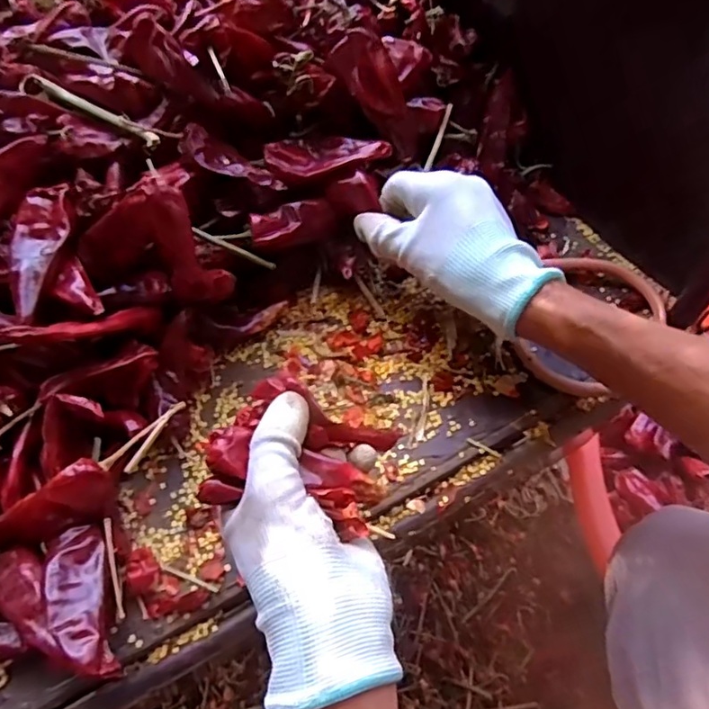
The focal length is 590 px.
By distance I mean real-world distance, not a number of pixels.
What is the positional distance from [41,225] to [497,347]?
0.31 m

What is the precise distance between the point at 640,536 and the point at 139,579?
1.050 ft

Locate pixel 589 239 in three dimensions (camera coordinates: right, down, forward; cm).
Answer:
(19.1, -9.3, 47.7)

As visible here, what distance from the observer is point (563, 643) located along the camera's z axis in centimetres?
70.3

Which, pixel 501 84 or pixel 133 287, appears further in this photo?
pixel 501 84

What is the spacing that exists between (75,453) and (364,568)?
0.19 meters

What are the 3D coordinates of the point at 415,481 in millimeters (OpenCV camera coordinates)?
(39, 81, 373)

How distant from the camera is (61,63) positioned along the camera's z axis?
411 millimetres

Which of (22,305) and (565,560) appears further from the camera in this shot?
(565,560)

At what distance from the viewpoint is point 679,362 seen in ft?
1.03

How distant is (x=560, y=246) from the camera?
1.538ft

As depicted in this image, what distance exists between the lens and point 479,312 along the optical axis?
13.90 inches

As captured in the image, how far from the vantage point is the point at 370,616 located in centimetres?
25.8

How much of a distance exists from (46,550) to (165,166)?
251 millimetres

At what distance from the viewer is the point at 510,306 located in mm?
335

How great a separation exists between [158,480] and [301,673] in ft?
0.60

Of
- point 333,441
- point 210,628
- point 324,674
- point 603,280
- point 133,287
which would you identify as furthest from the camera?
point 603,280

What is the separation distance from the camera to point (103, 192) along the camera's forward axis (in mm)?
374

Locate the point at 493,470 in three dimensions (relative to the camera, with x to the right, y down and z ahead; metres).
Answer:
(0.090, 0.075, 0.380)

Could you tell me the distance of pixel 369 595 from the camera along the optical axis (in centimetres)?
26.3

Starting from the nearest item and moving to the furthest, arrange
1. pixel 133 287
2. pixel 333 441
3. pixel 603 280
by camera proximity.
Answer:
pixel 333 441, pixel 133 287, pixel 603 280

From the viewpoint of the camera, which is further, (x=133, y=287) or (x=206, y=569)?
(x=133, y=287)

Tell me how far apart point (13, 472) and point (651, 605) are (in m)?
0.40
